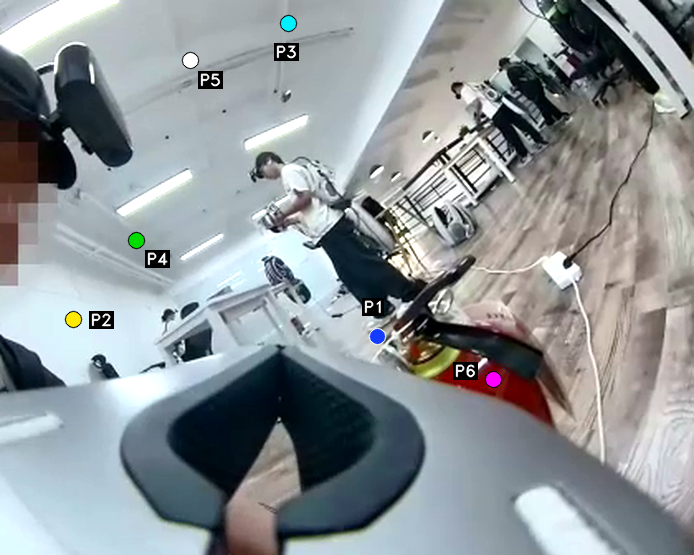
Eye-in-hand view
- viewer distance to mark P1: 1.7 metres.
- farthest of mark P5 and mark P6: Mark P5.
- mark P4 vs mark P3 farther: Mark P4.
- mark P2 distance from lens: 2.1 metres.
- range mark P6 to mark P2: 4.0 metres.
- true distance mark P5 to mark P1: 3.4 metres.
